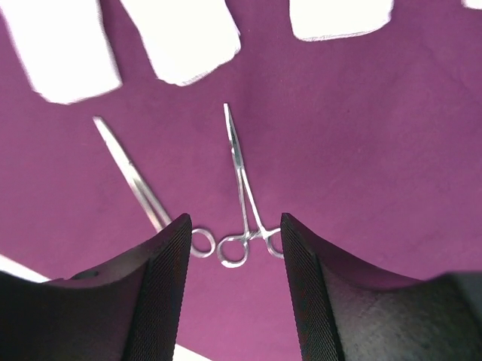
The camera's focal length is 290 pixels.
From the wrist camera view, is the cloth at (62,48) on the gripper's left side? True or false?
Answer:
True
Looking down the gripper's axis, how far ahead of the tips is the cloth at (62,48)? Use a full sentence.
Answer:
The fingertips would come level with the cloth at (62,48) after a forward move of 80 millimetres.
